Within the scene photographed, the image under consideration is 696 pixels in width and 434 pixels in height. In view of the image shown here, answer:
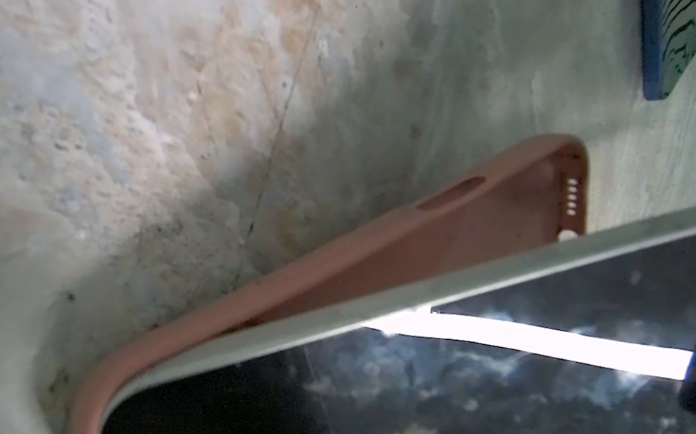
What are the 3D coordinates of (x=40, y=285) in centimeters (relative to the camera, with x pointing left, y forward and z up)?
(5.2, 7.1, -1.1)

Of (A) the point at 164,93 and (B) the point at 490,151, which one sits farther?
(B) the point at 490,151

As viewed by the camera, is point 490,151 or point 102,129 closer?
point 102,129

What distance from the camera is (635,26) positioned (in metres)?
0.29

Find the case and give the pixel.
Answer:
[402,257]

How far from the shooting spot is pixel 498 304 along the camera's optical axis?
3.62 inches

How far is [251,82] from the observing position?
104 millimetres

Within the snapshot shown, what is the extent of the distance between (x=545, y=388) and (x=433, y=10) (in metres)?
0.10

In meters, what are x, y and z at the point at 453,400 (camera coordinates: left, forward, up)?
(-0.018, 0.094, -0.032)

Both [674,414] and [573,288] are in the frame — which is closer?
[573,288]

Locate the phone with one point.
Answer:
(475,412)

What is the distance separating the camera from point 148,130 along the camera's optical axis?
85mm

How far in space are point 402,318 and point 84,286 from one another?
0.06m

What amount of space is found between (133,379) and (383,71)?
100mm

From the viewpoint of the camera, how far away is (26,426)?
0.229ft

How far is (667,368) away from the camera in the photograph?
113 mm

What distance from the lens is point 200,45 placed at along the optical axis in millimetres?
93

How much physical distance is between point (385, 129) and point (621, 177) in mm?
204

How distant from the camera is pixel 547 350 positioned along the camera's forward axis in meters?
0.10
